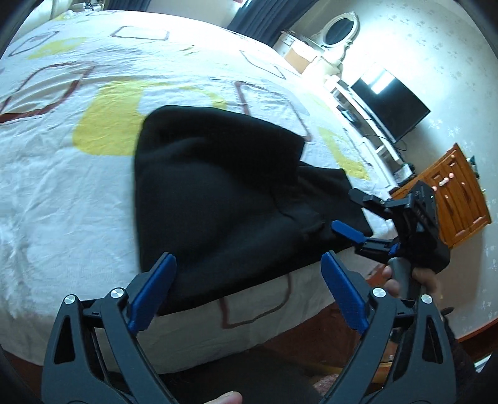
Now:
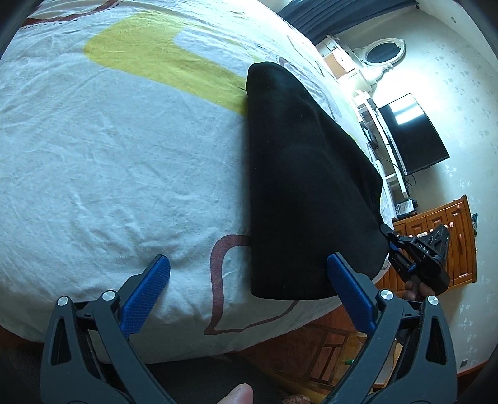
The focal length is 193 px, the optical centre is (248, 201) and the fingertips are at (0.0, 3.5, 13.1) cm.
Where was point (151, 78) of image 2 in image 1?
[133, 154]
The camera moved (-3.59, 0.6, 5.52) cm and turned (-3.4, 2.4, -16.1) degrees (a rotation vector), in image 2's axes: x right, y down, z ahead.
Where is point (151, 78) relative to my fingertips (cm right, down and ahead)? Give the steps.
Match in image 1: (133, 154)
Lens distortion: too large to triangulate
Depth by eye ≈ 12.9 cm
Right of the camera ≈ -8.6 cm
Down from the camera ≈ -11.0 cm
From the fingertips = (right, down, depth) − fingertips = (-8.6, -11.0, 12.9) − (0.0, 3.5, 13.1) = (-8.6, -14.5, -0.2) cm
Is that point where the fingertips would close? no
